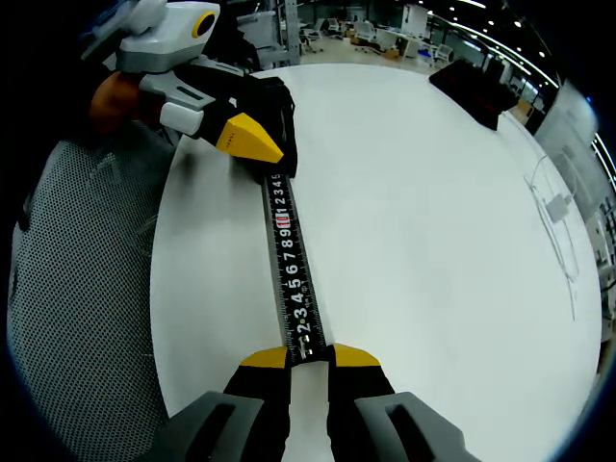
3D distance between the blade seen at (289, 259) and point (278, 236) - 0.020m
camera range to the blade seen at (289, 259) - 0.132m
estimated depth of point (192, 129) - 0.109m
measured depth of point (338, 292) - 0.137m
point (261, 258) camera distance - 0.148m
depth to point (159, 166) - 0.212m
straight-line distance point (159, 166) to point (338, 292) - 0.279m
point (455, 280) distance to camera - 0.133m
